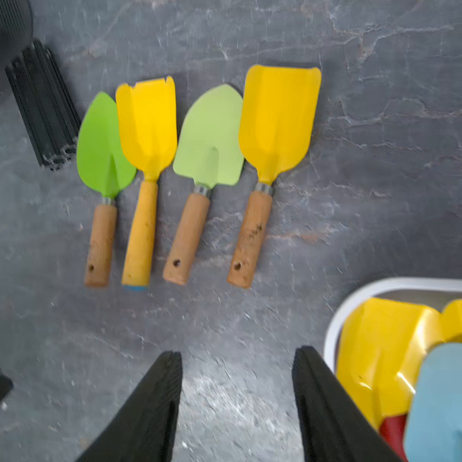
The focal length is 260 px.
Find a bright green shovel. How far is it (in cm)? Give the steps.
Position in the image: (105, 169)
Edge pixels: (101, 92), (112, 248)
Apparent size = √((112 − 101)² + (248 − 92)²) = 156 px
Physical size ≈ 16.5 cm
Distance from the camera = focal length × physical size ÷ apparent size = 260 × 16.5 ÷ 156 = 27.5 cm
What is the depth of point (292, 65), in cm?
25.7
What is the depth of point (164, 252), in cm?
27.4
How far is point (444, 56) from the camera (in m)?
0.22
